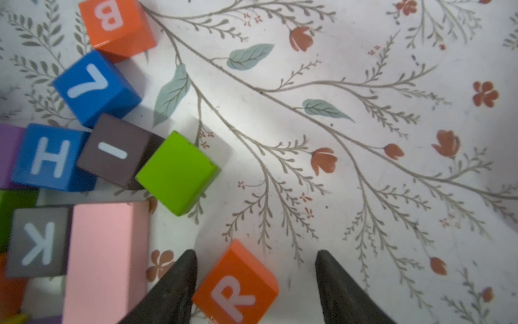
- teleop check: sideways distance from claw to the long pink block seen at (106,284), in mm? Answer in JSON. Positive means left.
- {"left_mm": 70}
